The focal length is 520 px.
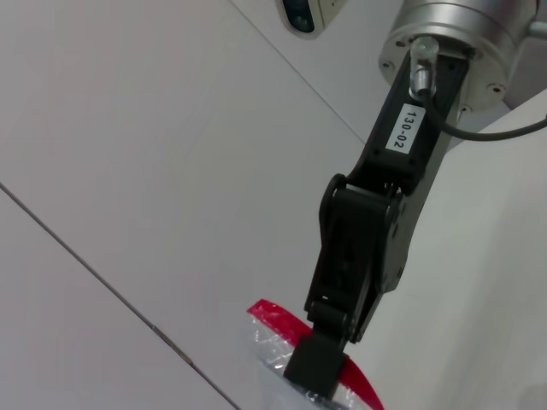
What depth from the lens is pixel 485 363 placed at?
1.254 feet

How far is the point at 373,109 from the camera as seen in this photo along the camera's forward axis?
0.654 meters

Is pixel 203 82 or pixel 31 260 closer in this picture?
pixel 31 260

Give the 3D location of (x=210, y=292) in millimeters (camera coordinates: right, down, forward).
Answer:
(-50, 74, 453)

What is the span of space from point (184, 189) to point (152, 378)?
168 millimetres

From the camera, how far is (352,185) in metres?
0.213

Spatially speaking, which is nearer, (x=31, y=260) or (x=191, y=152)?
(x=31, y=260)

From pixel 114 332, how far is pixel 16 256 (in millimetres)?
91

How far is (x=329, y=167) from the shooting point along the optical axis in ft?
1.911

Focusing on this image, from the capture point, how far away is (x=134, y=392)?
392mm

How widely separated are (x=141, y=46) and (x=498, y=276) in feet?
1.281

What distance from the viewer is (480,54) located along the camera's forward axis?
0.753 feet

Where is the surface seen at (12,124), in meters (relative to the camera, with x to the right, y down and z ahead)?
(-0.205, -0.067, 0.422)

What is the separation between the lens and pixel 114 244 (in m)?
0.426

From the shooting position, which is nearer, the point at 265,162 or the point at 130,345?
the point at 130,345

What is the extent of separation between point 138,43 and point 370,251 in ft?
1.291

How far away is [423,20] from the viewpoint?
0.233 meters

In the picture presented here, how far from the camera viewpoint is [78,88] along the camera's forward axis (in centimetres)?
46.3

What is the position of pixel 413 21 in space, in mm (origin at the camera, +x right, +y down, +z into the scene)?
(66, -84, 237)

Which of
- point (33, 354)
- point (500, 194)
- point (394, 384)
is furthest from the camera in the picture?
point (500, 194)

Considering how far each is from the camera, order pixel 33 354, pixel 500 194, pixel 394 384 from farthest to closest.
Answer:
pixel 500 194 → pixel 394 384 → pixel 33 354

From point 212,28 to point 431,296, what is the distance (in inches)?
14.21
